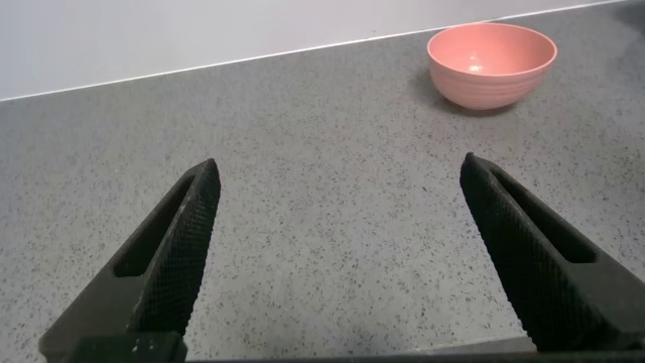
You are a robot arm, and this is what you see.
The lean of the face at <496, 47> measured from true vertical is 25 degrees.
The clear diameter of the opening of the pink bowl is 14 cm.
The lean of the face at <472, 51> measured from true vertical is 31 degrees.
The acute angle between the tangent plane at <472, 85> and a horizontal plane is 71 degrees.
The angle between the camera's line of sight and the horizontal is 45 degrees.
